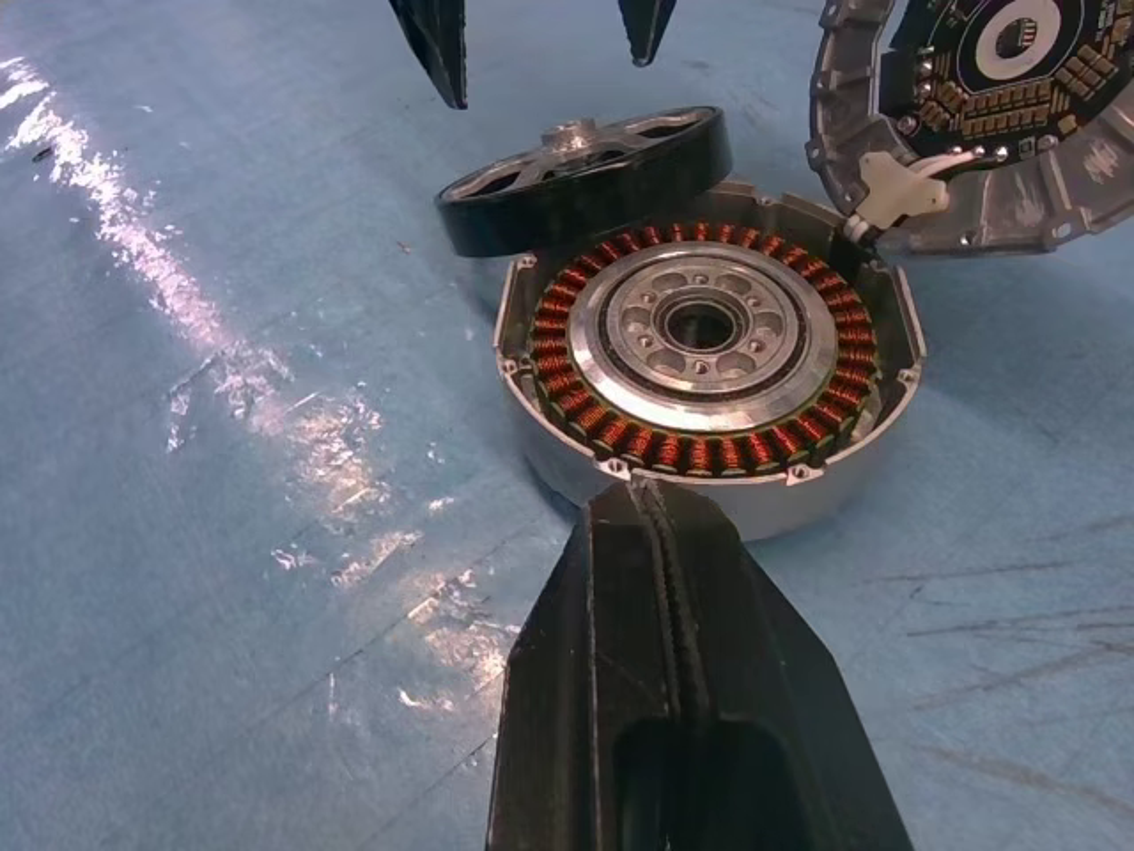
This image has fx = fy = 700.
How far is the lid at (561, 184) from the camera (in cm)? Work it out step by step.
Actual size ≈ 7.5 cm
Edges: (443, 221), (726, 133)
Apparent size = √((726 − 443)² + (221 − 133)²) = 296 px
Depth = focal length × actual size ÷ apparent size = 700 × 7.5 ÷ 296 = 17.7 cm
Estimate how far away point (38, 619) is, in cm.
16.1
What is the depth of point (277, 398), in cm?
19.4
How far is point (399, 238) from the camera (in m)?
0.233
